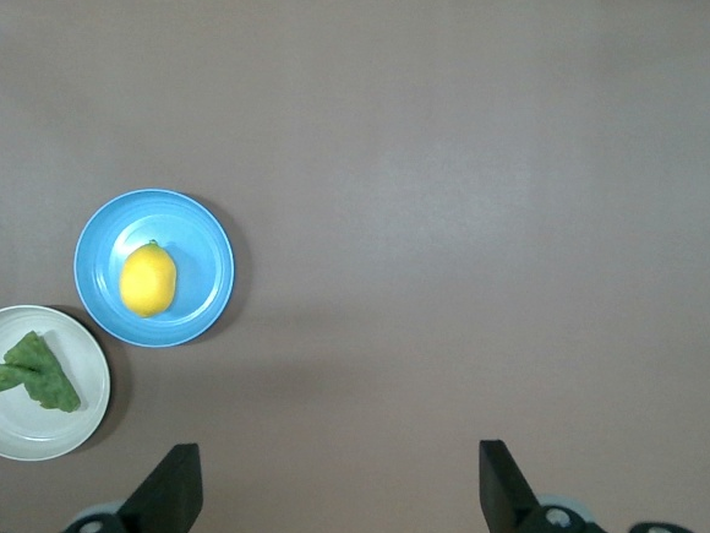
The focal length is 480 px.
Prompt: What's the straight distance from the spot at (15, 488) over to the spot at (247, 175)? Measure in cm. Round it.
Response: ~52 centimeters

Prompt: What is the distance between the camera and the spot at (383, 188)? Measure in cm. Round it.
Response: ~62 centimeters

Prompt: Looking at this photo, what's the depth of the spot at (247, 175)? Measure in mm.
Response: ~618 millimeters

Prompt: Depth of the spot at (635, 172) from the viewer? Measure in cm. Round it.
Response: ~61 centimeters

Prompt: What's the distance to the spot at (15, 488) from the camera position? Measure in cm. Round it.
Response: ~64 centimeters

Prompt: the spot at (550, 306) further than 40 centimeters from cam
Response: Yes

